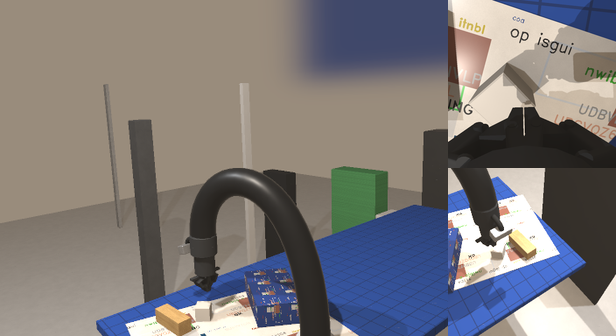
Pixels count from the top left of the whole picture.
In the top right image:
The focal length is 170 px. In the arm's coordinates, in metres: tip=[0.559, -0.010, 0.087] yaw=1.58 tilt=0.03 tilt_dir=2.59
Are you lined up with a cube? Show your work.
Cube: pixel (501, 95)
Where the gripper would land: (522, 101)
Error right in the picture: about -0.016 m
Error up in the picture: about 0.005 m
Picture right, in the arm's axes = (cos(yaw), sin(yaw)) = (cos(1.58), sin(1.58)) = (-0.009, 1.000)
Picture up, in the arm's axes = (-sin(yaw), cos(yaw)) = (-1.000, -0.009)
Move = error right * picture right + error up * picture up = -0.016 * (-0.009, 1.000) + 0.005 * (-1.000, -0.009) = (-0.005, -0.016) m
Target = tip + move = (0.559, -0.010) + (-0.005, -0.016) = (0.554, -0.026) m
Distance to move = sqrt((-0.005)^2 + (-0.016)^2) = 0.017 m
Lined up (within 0.02 m)? 0.017 < 0.02, so yes
